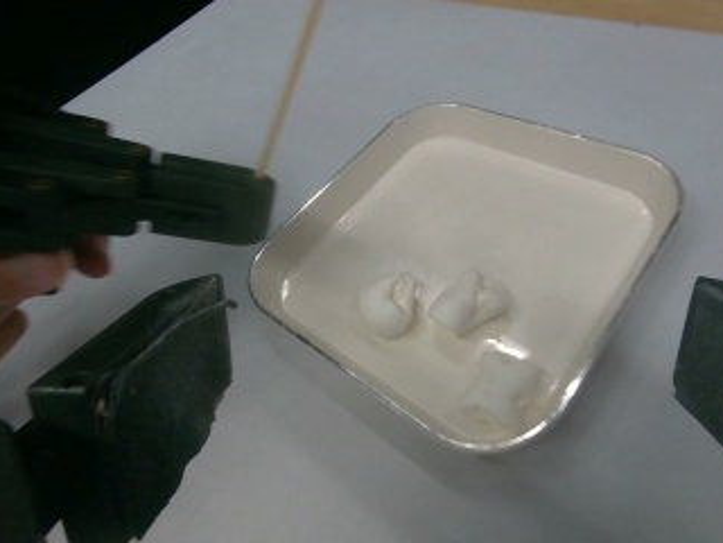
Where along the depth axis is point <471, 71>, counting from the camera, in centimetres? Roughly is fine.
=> About 31 centimetres.
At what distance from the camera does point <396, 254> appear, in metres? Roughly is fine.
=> About 0.23 metres.
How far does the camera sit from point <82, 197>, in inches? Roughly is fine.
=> About 6 inches from the camera.
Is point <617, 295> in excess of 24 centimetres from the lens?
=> No.
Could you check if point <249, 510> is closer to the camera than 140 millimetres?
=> No.
